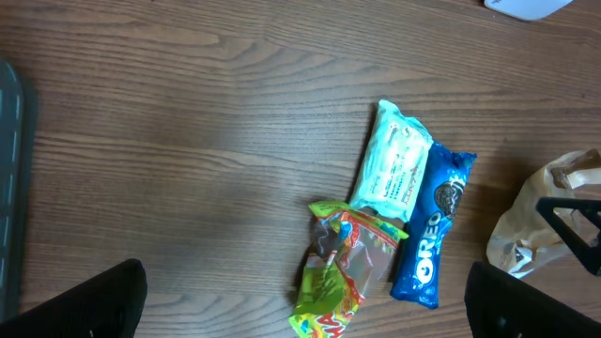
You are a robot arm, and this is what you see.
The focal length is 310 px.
Which way must you shift to be aligned with the Oreo packet at (449, 164): left or right?
(a) right
(b) left
Answer:
a
If the gripper moves 40 cm in the direction it points, is it still short of the Oreo packet at (449, 164), or not?
(a) Yes
(b) No
Answer:
b
